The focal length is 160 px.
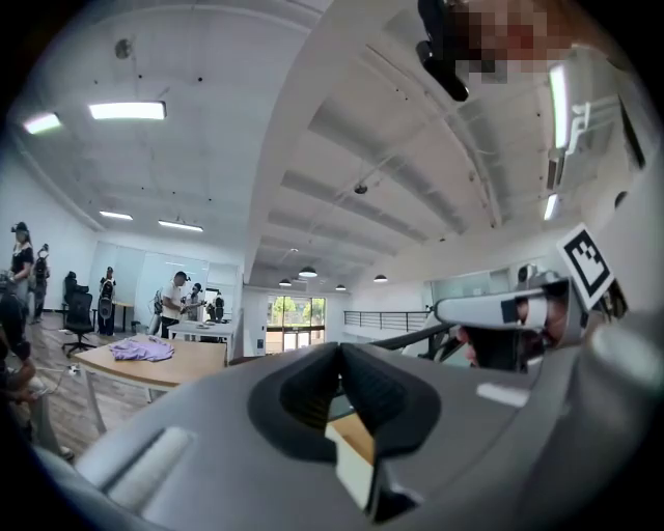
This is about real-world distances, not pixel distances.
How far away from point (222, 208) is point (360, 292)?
6.651m

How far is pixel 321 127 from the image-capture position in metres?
1.784

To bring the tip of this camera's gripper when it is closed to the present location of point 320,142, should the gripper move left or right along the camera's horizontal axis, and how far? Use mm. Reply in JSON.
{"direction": "left", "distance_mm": 243}

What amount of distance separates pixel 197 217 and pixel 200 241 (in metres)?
0.729

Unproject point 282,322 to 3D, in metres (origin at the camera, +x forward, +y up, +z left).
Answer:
(6.925, -2.709, 2.439)

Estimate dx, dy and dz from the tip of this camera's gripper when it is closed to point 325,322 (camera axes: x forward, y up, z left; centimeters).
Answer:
(737.6, -280.1, 47.2)

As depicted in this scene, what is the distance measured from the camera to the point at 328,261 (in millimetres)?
7204

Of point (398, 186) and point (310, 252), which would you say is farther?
point (310, 252)

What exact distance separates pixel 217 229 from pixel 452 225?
732.2cm

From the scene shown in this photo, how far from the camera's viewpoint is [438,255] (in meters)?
5.351

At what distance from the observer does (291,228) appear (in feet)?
14.444

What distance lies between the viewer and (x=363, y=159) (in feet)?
7.346

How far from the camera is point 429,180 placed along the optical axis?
108.50 inches

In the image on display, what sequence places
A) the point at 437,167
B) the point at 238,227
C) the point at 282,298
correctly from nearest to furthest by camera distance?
the point at 437,167 < the point at 238,227 < the point at 282,298

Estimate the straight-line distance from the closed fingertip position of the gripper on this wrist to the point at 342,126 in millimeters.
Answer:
2687

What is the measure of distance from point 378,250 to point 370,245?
1.397 feet

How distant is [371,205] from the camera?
12.608 feet

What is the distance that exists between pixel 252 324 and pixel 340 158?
6.889 m

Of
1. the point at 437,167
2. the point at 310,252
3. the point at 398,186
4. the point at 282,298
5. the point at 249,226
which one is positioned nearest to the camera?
the point at 249,226

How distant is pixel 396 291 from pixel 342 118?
6.505 meters

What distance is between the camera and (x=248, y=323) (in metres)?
6.062

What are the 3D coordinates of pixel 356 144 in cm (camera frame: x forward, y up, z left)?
(213.3, 191.8, -34.6)

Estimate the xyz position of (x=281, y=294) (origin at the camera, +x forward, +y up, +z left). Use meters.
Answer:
(7.046, -1.381, 2.474)

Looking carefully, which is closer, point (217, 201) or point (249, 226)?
point (249, 226)

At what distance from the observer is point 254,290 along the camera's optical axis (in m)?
6.585

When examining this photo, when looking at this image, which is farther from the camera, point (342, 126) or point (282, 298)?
point (282, 298)

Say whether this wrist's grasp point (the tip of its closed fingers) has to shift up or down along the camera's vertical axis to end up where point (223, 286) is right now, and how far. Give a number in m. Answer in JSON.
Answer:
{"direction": "down", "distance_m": 0.820}
